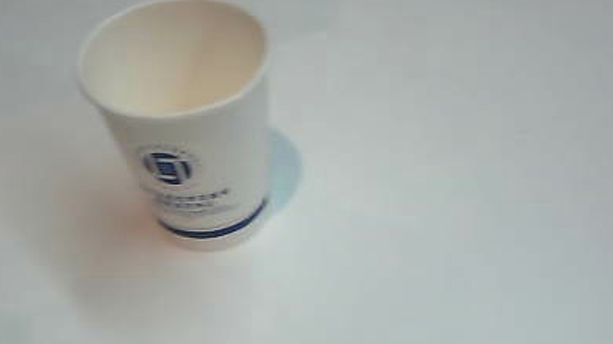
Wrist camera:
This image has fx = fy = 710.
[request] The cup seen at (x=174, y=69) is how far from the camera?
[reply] 29.9 centimeters.
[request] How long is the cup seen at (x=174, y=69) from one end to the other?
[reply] 9.6 centimeters.
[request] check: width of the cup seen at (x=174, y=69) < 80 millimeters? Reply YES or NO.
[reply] YES.
